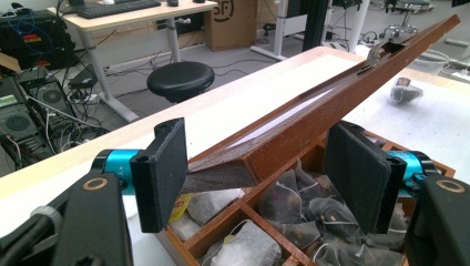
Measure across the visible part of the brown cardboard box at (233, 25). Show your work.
True size: about 55.0 cm
Opposite edges: (204, 25), (255, 25)
Size in pixels = 255 - 204 = 51 px
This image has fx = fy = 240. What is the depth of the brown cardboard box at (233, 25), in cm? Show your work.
Depth = focal length * true size / size in pixels = 240 * 55.0 / 51 = 258.8 cm
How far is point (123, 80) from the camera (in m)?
2.047
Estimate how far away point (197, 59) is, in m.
2.417
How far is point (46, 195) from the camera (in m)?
0.293
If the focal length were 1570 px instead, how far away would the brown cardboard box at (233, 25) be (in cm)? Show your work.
Depth = focal length * true size / size in pixels = 1570 * 55.0 / 51 = 1693.1 cm
